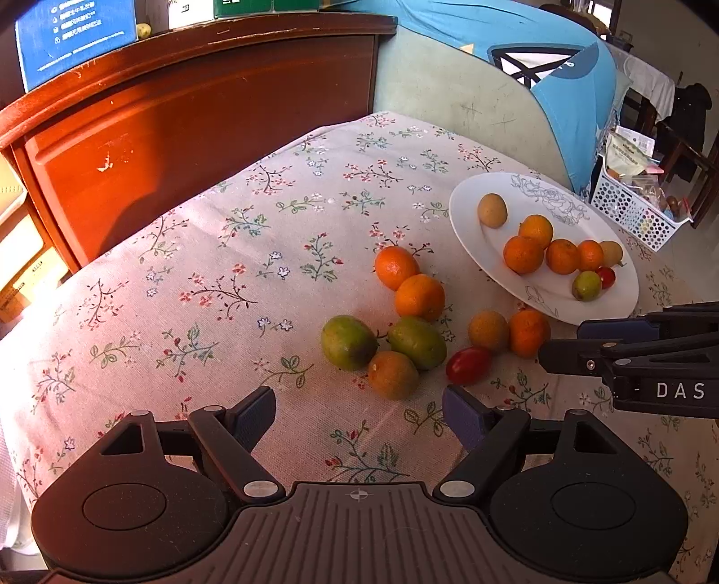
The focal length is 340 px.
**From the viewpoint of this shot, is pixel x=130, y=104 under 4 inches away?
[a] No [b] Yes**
a

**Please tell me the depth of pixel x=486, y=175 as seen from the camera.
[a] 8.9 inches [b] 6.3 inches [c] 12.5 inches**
c

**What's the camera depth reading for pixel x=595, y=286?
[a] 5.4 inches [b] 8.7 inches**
b

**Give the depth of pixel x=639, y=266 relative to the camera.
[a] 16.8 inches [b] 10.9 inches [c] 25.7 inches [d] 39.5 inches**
b

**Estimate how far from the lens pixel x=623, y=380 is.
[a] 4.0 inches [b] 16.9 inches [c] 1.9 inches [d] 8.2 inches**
a

